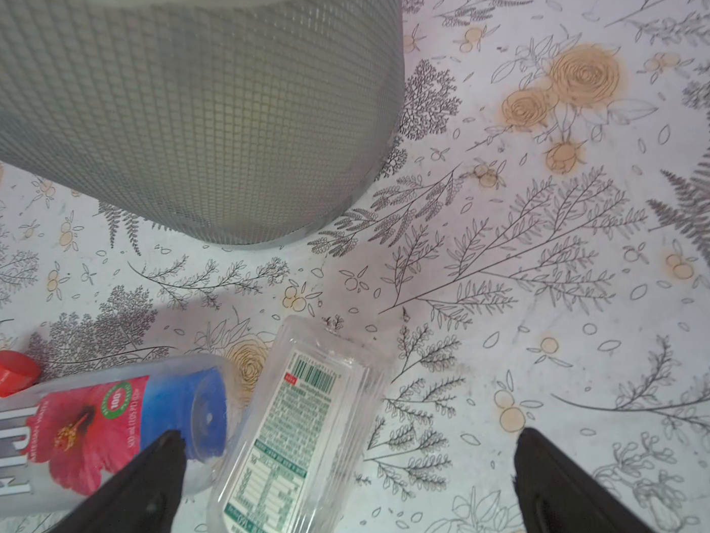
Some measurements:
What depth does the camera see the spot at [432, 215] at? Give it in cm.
22.0 cm
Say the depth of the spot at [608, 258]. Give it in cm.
19.4 cm
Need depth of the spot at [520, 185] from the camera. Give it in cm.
21.3 cm
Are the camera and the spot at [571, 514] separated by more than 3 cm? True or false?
true
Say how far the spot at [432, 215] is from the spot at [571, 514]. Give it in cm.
16.7 cm
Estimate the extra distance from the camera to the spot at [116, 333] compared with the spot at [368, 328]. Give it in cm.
3.8 cm
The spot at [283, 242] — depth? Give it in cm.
23.8 cm
